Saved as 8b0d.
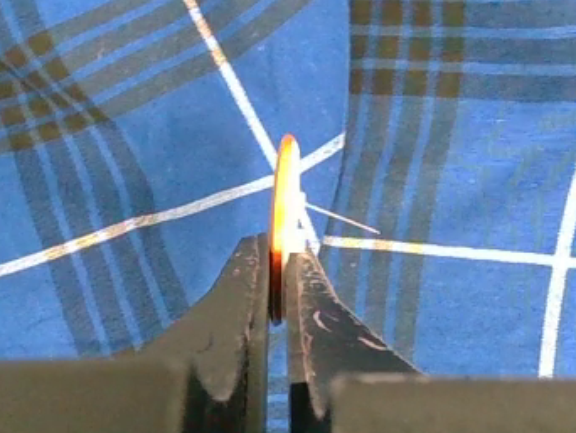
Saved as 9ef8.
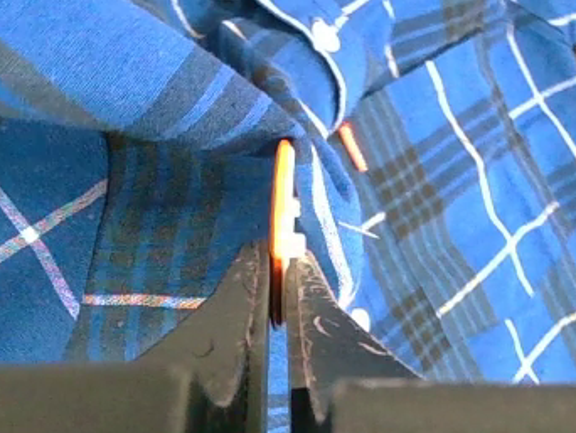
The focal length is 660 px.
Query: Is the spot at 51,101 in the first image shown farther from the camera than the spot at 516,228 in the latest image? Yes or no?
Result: No.
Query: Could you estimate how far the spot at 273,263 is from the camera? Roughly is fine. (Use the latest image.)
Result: 13 cm.
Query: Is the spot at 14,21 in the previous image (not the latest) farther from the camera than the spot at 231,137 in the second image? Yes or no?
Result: Yes.
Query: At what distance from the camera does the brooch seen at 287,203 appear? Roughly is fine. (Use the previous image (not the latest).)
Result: 14 cm.
